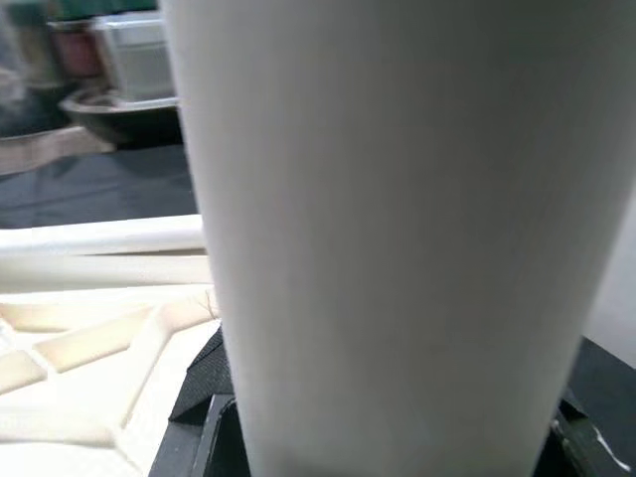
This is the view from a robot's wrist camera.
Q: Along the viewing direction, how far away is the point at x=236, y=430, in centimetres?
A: Approximately 6.5 centimetres
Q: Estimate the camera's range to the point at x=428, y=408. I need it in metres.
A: Approximately 0.055 metres
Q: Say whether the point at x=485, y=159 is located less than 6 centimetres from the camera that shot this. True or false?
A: True
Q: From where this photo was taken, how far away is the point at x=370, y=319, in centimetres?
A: Approximately 5.0 centimetres
